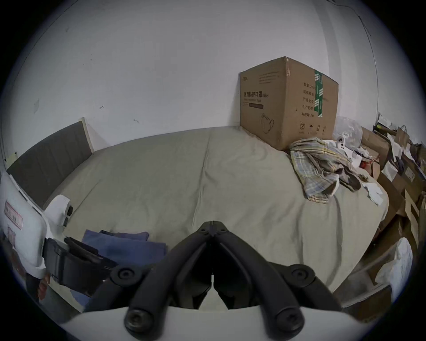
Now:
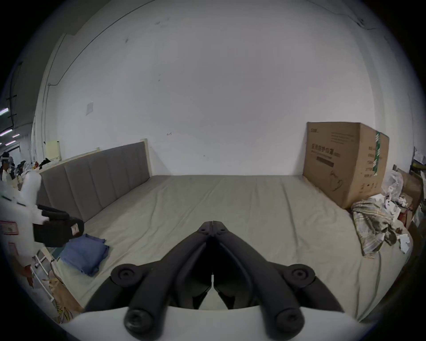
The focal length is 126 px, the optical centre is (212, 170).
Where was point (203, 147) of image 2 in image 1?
[132, 112]
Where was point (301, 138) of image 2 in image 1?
[234, 88]
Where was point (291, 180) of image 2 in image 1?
[224, 129]
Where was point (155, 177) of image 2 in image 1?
[96, 152]
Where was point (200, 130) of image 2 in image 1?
[128, 96]
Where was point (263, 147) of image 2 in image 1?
[191, 101]
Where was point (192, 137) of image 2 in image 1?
[121, 105]
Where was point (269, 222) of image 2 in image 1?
[178, 164]
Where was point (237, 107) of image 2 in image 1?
[161, 66]
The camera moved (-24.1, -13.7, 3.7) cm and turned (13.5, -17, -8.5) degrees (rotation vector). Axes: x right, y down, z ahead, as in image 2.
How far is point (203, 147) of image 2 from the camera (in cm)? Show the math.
Match in image 1: (132, 112)
Lens distortion: too large to triangulate
Depth ~ 107.2 cm
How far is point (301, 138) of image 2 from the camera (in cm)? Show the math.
Match in image 1: (234, 88)
Lens distortion: too large to triangulate
Depth ~ 92.3 cm
